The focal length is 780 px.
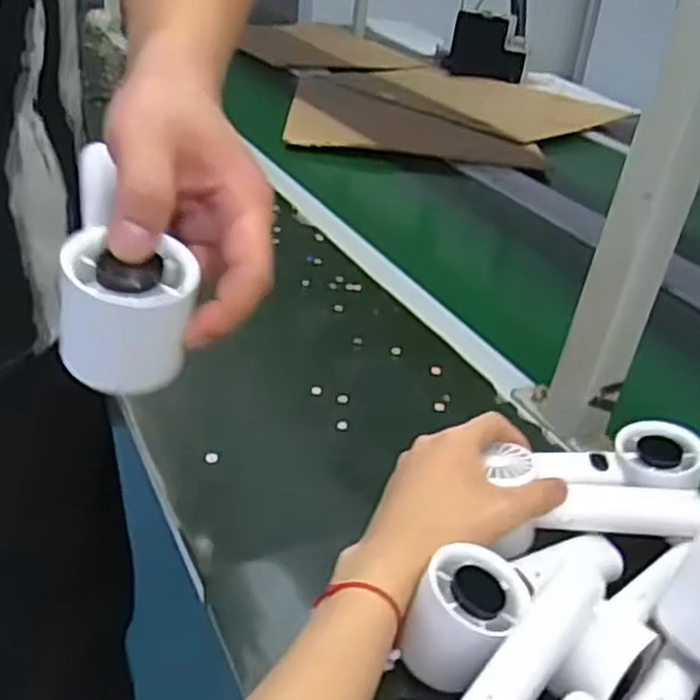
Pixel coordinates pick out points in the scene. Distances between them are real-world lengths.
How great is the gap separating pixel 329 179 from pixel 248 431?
1636 mm

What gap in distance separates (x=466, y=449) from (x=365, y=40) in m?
1.690

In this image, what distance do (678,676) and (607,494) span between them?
0.127 m

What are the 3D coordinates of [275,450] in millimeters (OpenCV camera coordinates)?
(-56, 75, 587)

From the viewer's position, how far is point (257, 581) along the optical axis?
1.666 feet

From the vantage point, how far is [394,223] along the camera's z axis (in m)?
1.908

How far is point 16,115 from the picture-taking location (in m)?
0.544

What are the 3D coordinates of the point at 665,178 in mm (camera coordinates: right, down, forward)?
(209, -114, 517)

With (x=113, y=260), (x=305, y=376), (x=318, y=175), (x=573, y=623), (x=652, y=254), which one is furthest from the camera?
(x=318, y=175)

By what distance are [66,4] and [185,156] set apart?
12.31 inches

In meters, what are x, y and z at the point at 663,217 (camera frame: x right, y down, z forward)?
(0.214, -0.091, 0.532)

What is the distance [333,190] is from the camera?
210.4 cm

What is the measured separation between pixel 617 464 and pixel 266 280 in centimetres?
30.0

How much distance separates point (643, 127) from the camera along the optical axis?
1.715 ft

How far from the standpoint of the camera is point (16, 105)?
540 mm

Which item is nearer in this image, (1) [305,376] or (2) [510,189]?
(1) [305,376]

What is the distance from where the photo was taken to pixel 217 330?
1.188 feet

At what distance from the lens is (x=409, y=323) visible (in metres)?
0.763

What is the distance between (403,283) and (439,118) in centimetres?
65.8

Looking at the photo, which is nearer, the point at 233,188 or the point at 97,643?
the point at 233,188

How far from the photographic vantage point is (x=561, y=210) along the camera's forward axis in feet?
3.706

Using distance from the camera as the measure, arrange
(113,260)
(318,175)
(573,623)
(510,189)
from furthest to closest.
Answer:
(318,175)
(510,189)
(573,623)
(113,260)

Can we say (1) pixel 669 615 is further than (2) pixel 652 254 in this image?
No
